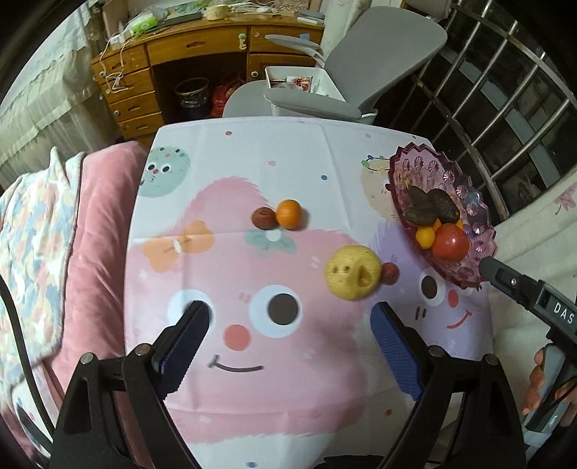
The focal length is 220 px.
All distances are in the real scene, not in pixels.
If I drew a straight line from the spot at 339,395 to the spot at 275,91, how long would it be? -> The distance of the spot at 339,395 from the spot at 275,91 is about 56.8 centimeters.
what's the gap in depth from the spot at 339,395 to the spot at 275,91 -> Compared with the spot at 339,395, the spot at 275,91 is farther from the lens by 15.8 centimeters.
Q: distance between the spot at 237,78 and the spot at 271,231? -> A straight line from the spot at 237,78 to the spot at 271,231 would be 132.8 centimeters long.
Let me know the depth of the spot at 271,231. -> Seen from the camera, the spot at 271,231 lies at a depth of 31.5 centimeters.
